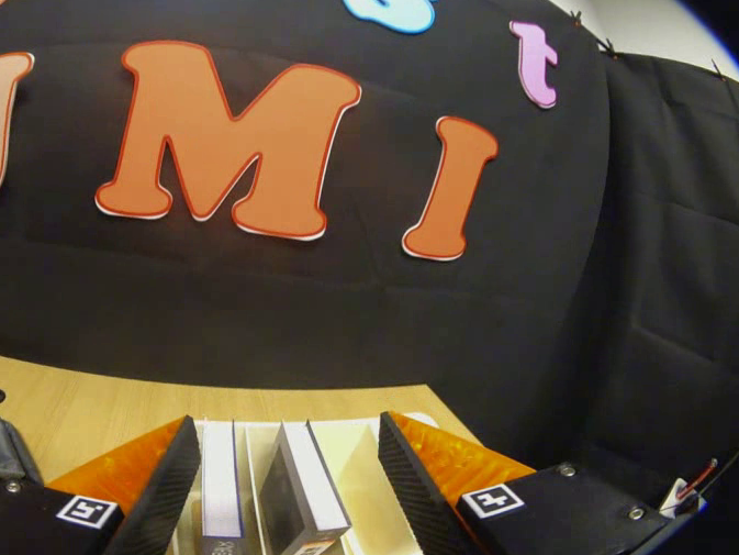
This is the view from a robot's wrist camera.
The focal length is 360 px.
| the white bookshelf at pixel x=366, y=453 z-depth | 415mm |
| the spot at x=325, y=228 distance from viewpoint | 548mm |
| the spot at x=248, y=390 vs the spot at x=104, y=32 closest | The spot at x=104, y=32 |
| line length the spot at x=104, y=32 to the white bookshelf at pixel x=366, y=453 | 779mm |
